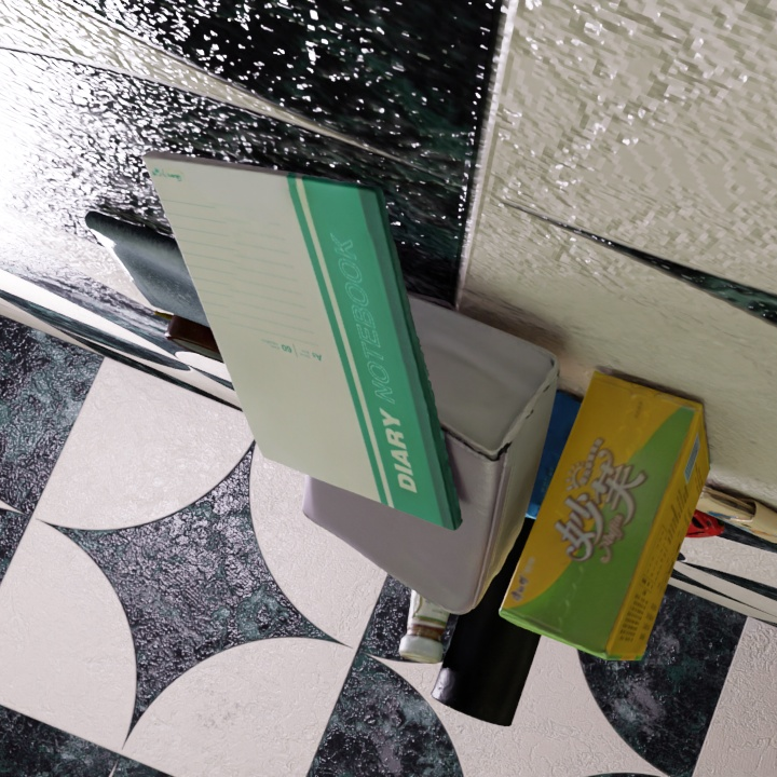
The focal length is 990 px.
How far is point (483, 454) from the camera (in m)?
0.567
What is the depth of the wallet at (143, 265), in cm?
75.9
